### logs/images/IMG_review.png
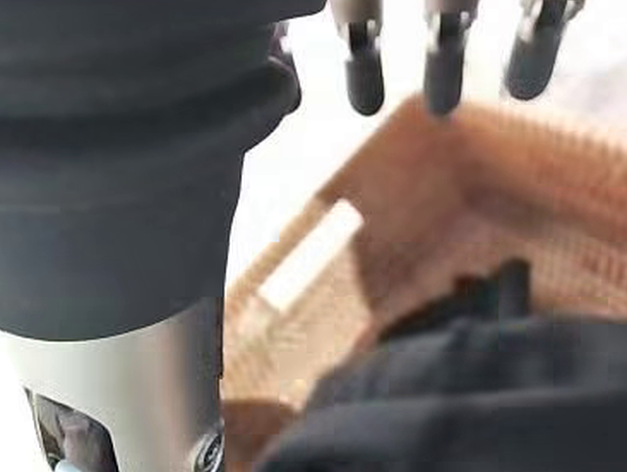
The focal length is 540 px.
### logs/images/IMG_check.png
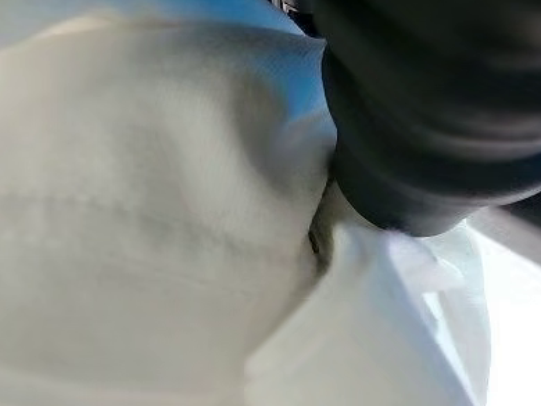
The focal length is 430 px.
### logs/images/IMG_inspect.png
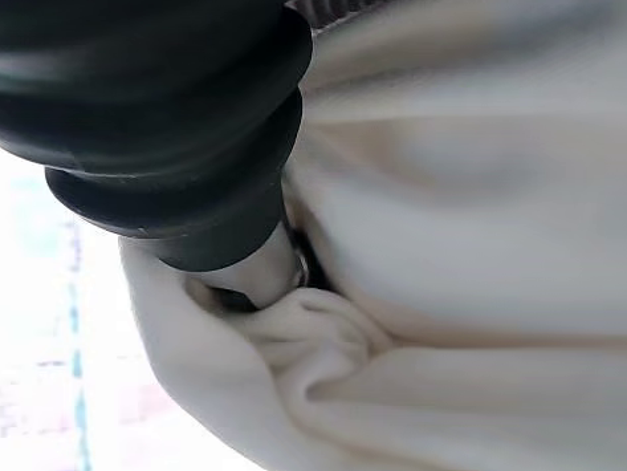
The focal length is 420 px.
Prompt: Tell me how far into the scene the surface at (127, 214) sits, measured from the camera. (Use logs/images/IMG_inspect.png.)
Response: 0.065 metres

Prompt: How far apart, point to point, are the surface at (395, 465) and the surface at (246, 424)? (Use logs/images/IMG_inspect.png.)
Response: 0.032 metres

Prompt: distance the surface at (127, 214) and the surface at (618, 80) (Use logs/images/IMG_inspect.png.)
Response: 0.080 metres

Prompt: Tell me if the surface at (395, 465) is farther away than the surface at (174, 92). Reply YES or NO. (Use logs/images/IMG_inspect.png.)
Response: YES

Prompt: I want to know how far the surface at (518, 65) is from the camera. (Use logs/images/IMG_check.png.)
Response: 0.061 metres

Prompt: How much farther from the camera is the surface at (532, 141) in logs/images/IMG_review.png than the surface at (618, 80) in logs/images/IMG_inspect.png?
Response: 0.268 metres

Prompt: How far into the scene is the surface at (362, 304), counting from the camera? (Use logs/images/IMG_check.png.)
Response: 0.113 metres

